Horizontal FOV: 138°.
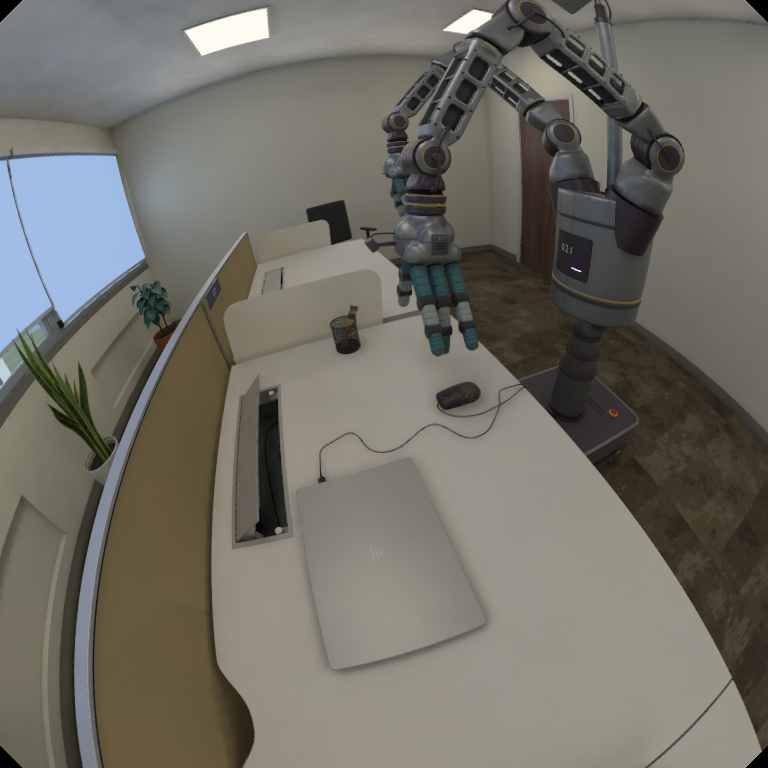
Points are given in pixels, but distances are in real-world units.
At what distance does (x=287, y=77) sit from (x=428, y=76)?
2.847 meters

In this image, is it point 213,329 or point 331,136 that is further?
point 331,136

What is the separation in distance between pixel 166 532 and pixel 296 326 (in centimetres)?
76.5

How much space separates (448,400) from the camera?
732 millimetres

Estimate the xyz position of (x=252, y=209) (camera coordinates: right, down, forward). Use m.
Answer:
(-1.460, -1.938, 2.958)

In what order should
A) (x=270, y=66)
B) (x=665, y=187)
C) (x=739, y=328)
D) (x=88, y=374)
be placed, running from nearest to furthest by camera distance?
(x=665, y=187), (x=739, y=328), (x=88, y=374), (x=270, y=66)

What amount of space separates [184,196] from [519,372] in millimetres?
3724

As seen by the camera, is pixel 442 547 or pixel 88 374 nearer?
pixel 442 547

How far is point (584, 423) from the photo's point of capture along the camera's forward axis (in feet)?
3.932

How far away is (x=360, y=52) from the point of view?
6.636 ft

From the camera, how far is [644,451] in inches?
51.20

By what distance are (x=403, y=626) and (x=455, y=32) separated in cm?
382.5

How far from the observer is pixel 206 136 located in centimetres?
227.7

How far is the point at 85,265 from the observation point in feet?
5.485

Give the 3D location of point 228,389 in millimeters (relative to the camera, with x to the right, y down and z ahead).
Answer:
(-489, 17, 920)

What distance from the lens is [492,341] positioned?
225.4 centimetres

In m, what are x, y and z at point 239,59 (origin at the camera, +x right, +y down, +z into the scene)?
(-1.308, -2.937, 1.569)

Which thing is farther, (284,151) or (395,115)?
(284,151)

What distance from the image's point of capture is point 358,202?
326.2 cm

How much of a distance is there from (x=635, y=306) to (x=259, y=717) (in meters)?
1.372

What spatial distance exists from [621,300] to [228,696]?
136.9 centimetres

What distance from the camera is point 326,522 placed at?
1.744ft

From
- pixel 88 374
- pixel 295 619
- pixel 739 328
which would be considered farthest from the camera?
pixel 88 374
